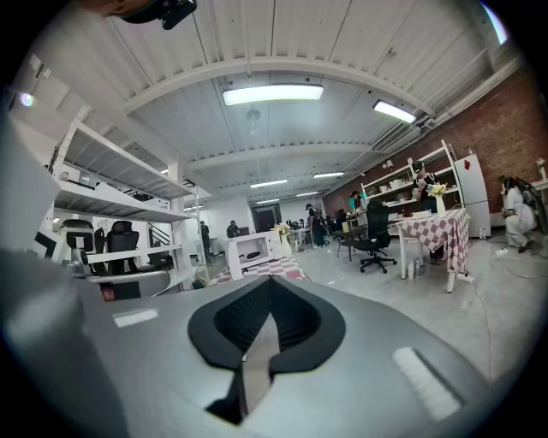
Check whether the distance from the camera to point (282,211) exceeds 12 metres. Return a boolean.
False

Check whether the distance from the camera to point (203,114) exceeds 0.8 metres. Return a boolean.
True

Check whether the distance from the camera to point (383,180) exceeds 7 metres. Return a boolean.
False

Check whether the distance from the camera to point (245,262) exceeds 0.56 metres. Return a boolean.
True

Check whether the distance from the camera to point (319,225) exceeds 3 metres. Return a boolean.
True

